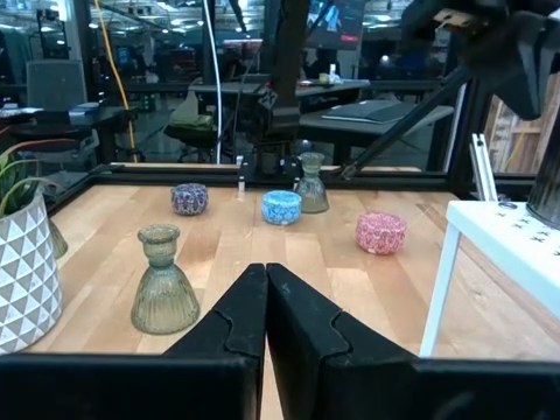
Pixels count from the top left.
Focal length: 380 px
Laterally, the pink holder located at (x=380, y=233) lies away from the gripper tips by 188 millimeters right.
For the fingertips to be even with the pink holder, the arm must advance 358 millimeters.
